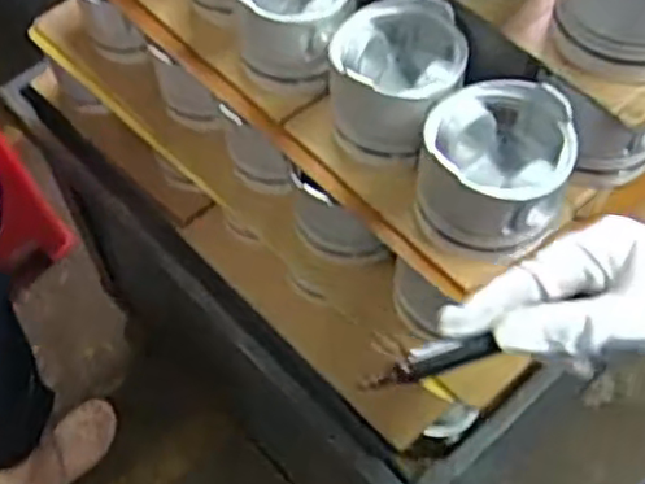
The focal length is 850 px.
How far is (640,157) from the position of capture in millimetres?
657

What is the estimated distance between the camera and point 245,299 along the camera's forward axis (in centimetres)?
88.3

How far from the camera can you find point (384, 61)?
69.6cm

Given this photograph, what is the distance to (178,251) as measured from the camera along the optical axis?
3.005 ft

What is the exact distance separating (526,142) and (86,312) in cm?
122.3

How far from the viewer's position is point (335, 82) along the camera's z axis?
67.7 cm

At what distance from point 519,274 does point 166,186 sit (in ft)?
2.01

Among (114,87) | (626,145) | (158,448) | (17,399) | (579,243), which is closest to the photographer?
(579,243)

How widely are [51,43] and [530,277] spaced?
0.71 metres

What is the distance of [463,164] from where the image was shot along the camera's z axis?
2.105ft

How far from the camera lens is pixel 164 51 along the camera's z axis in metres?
0.80

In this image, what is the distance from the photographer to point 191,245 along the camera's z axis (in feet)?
3.01

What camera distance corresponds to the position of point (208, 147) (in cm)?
83.0

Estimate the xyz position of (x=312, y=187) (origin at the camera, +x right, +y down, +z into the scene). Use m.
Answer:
(-0.009, -0.044, 0.689)

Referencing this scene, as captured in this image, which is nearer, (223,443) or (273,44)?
(273,44)

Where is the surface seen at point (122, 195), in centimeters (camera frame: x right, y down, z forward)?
(-22.4, -5.2, 94.5)

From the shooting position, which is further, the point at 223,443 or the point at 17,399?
the point at 223,443

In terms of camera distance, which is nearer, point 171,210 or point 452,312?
point 452,312

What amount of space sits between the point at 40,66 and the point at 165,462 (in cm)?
72.9

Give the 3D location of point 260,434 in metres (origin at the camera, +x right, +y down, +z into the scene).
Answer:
(-0.102, 0.313, 1.384)

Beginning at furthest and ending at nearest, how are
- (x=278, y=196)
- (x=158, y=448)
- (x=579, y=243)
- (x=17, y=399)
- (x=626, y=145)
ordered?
(x=158, y=448), (x=17, y=399), (x=278, y=196), (x=626, y=145), (x=579, y=243)

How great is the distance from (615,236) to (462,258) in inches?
8.96

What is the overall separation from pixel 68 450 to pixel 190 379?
9.41 inches
